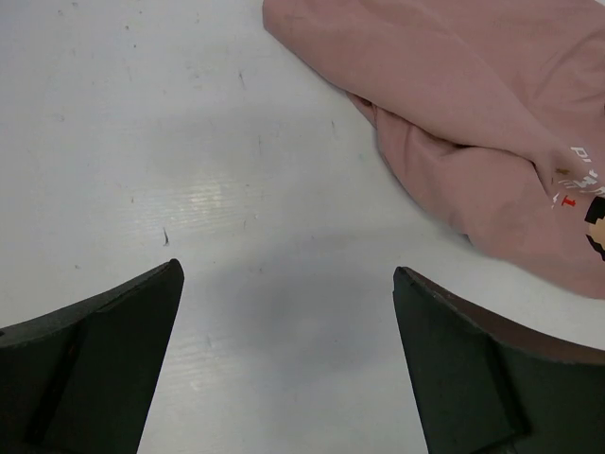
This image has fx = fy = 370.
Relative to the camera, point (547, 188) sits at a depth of 12.4 inches.
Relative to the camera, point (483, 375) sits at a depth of 3.0 inches.
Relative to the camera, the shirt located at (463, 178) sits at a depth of 11.4 inches.
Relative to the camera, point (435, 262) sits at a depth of 13.0 inches.
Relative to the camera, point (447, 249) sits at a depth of 13.1 inches.
